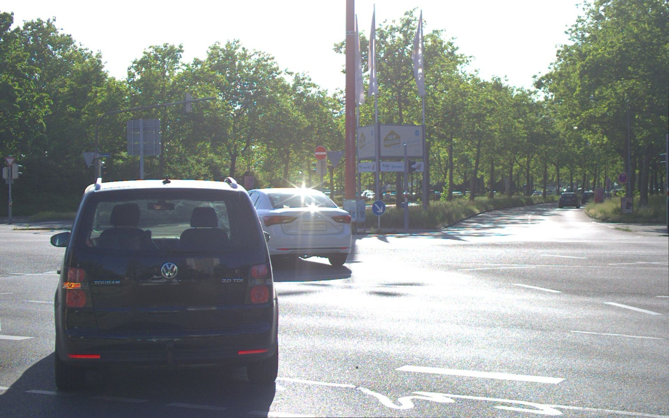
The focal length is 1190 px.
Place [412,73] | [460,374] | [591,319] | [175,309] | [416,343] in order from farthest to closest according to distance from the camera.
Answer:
[412,73], [591,319], [416,343], [460,374], [175,309]

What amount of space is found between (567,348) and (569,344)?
29cm

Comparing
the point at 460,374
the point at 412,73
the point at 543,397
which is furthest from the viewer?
the point at 412,73

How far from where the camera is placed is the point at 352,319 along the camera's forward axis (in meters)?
13.9

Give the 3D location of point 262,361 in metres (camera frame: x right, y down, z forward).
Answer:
(-0.49, 1.09, 8.40)

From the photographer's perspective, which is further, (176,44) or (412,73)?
(176,44)

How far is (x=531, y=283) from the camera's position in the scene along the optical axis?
18623 millimetres

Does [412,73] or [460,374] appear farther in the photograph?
[412,73]

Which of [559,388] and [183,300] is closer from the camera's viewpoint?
[183,300]

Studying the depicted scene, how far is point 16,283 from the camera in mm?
19563

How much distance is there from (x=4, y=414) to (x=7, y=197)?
72.1 m

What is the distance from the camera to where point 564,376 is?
9.92 meters

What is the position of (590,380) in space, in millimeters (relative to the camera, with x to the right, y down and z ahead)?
(2116, 1426, 9772)

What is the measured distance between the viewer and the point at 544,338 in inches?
483

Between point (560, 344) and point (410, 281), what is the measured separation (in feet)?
23.9

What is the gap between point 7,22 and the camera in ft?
247

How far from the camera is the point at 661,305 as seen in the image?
15.2m

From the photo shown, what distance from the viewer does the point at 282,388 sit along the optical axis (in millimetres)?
8761

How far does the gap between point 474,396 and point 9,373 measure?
13.2ft

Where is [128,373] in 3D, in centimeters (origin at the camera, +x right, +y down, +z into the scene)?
(-141, 116, 823)

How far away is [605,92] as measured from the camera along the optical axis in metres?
59.1

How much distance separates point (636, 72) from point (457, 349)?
4992 cm

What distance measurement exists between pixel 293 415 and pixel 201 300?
102 cm
